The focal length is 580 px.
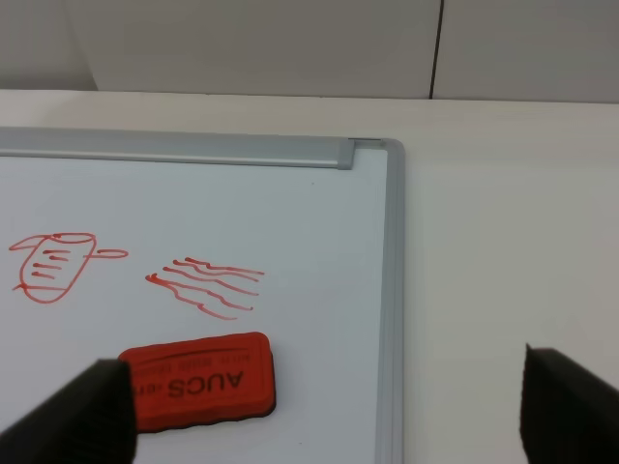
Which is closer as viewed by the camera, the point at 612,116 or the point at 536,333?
the point at 536,333

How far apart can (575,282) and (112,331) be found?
36.5 cm

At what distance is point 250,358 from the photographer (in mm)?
395

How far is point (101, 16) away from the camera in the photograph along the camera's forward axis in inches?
25.66

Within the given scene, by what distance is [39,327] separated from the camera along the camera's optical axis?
459 millimetres

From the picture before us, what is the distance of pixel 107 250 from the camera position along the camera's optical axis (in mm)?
514

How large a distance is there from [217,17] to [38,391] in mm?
421

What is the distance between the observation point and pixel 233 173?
57.9 cm

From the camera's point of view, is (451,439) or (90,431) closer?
(90,431)

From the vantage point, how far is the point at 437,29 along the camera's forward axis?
618 mm

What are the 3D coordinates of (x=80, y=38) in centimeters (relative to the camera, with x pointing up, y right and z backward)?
(22.6, -26.0, -67.3)

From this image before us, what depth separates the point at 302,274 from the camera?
48.3 centimetres

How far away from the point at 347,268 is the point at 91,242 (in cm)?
23.0

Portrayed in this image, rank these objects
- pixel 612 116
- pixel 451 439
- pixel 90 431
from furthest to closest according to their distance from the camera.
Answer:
pixel 612 116 → pixel 451 439 → pixel 90 431

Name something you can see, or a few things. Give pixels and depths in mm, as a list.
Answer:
- small red block eraser (198, 380): 385 mm
- silver-framed whiteboard (309, 212): 535 mm

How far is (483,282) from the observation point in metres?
0.472

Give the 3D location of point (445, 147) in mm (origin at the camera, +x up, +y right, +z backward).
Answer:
(92, 142, -604)

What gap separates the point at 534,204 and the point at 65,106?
538 millimetres
